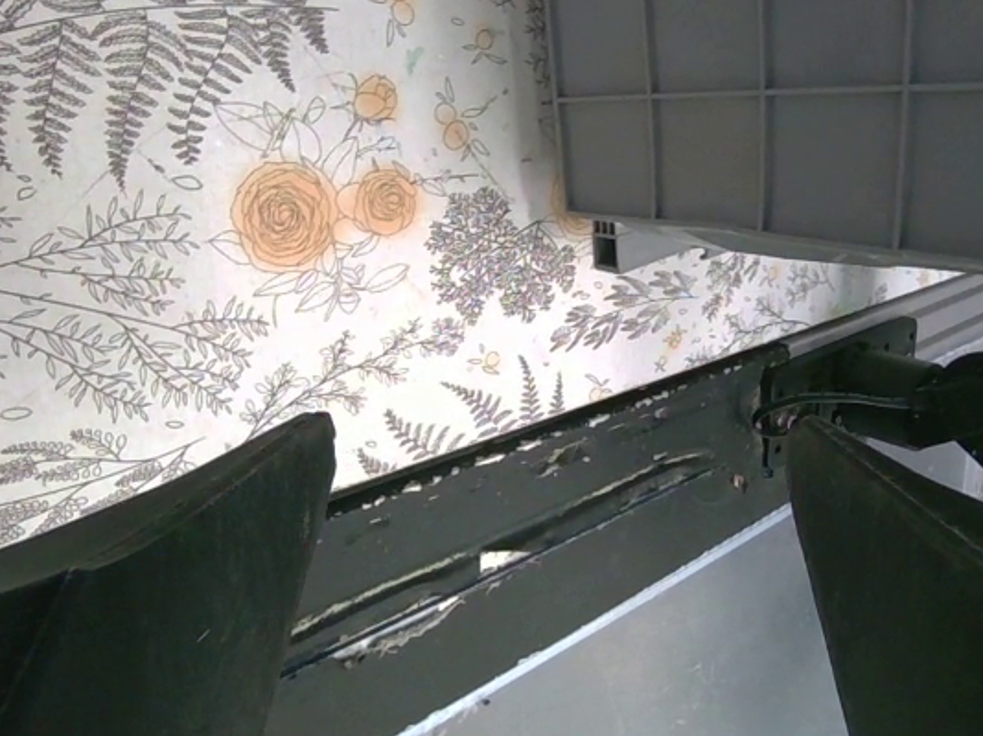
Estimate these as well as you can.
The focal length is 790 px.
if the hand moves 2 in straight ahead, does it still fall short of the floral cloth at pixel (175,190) yep
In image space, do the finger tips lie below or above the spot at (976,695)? above
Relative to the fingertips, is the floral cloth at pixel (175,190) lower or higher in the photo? higher
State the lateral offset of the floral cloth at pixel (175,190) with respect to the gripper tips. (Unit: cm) 13.1 left
